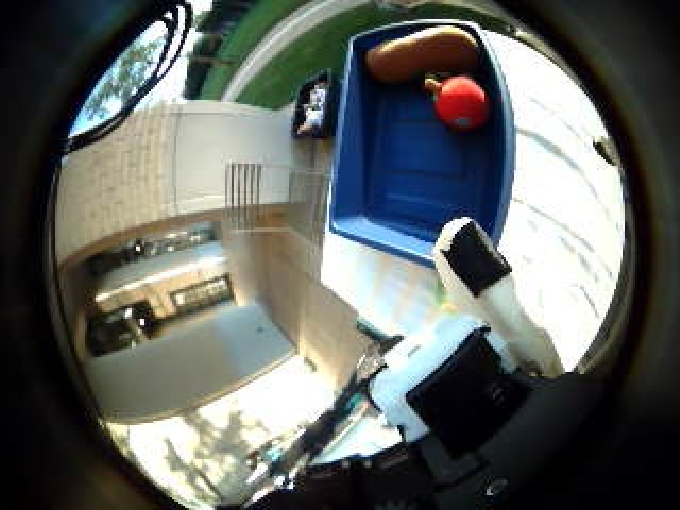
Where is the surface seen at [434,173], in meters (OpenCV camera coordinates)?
(0.156, -0.126, 0.221)

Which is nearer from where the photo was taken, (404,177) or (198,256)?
(404,177)

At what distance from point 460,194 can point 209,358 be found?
4056 mm

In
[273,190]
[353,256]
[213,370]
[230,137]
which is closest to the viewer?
[353,256]

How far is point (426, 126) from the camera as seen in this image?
0.204 m

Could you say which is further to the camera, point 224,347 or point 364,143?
point 224,347

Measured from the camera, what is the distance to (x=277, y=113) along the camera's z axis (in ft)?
3.384

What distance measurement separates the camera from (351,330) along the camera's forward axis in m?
1.635

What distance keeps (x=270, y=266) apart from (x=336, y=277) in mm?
2589

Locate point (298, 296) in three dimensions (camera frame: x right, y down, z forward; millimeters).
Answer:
(-571, 658, 2253)

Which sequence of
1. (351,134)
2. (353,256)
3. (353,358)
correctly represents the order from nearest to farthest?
(351,134) → (353,256) → (353,358)

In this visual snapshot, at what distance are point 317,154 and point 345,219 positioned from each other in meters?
1.420

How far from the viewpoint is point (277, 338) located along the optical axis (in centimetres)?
303.0

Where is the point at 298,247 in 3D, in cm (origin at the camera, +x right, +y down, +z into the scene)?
(-49.1, -4.4, 197.2)

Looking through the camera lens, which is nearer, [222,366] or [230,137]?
[230,137]

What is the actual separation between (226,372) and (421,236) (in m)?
3.667

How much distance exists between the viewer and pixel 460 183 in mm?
198

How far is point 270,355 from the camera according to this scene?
2.664 m

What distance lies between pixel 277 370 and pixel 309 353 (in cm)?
74.6

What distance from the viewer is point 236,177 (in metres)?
0.951

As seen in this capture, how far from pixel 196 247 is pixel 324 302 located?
12.282ft

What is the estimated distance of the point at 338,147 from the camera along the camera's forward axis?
226 millimetres

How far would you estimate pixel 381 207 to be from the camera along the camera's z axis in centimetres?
30.1
